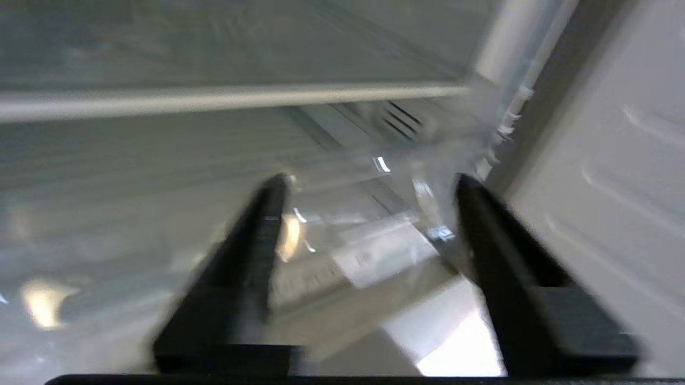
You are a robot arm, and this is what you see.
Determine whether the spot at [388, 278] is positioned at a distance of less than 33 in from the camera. Yes.
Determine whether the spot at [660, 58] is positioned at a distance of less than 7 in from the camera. No.
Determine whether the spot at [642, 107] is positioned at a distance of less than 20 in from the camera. Yes.
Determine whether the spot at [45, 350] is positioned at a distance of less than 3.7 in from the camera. No.
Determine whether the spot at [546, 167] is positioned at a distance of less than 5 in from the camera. No.
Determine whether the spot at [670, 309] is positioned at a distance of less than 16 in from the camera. Yes.
